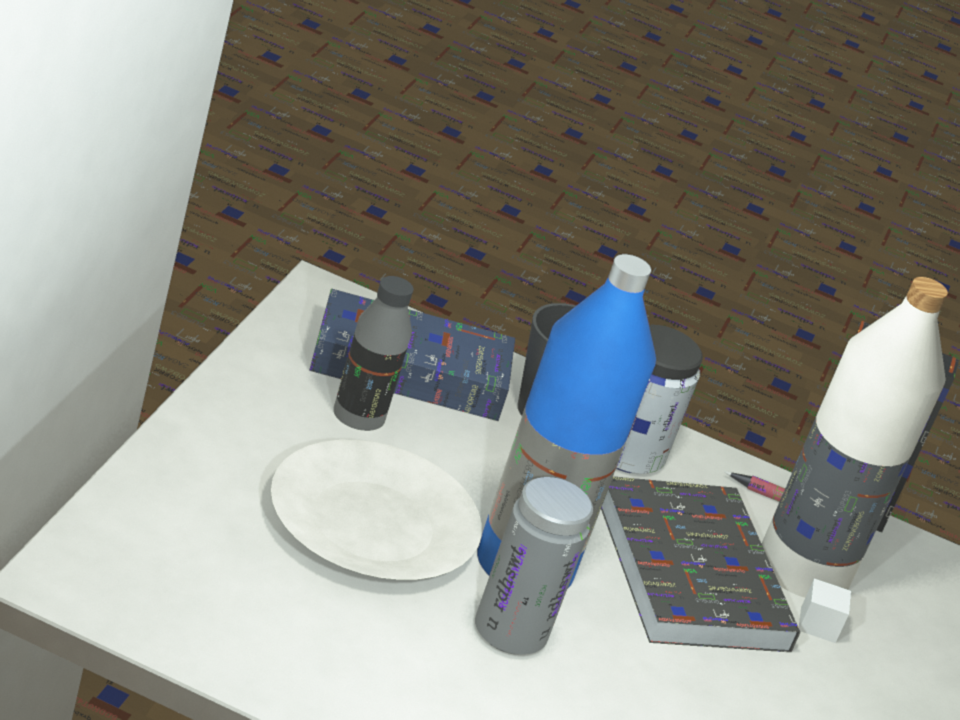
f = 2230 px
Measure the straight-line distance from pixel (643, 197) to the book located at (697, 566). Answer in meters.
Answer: About 2.69 metres
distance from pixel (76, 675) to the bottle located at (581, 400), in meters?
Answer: About 1.04 metres
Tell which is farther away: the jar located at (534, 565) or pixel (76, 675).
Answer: Pixel (76, 675)
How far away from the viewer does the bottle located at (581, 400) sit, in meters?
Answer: About 1.77 metres
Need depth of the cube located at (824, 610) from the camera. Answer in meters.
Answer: About 1.93 metres
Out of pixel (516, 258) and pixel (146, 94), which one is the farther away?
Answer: Pixel (516, 258)
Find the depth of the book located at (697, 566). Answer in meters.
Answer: About 1.94 metres
